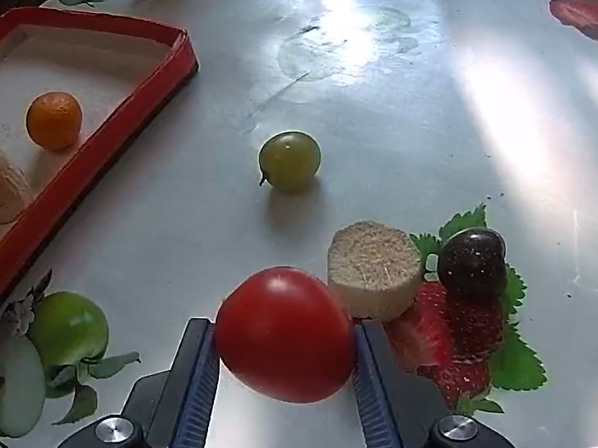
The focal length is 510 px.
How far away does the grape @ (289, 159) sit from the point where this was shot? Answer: approx. 22.0 centimetres
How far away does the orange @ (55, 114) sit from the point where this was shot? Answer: approx. 26.5 centimetres
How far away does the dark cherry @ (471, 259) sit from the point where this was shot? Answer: approx. 16.8 centimetres
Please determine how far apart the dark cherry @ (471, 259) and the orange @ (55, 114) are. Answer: approx. 22.8 centimetres
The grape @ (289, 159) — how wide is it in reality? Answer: approx. 2.7 centimetres
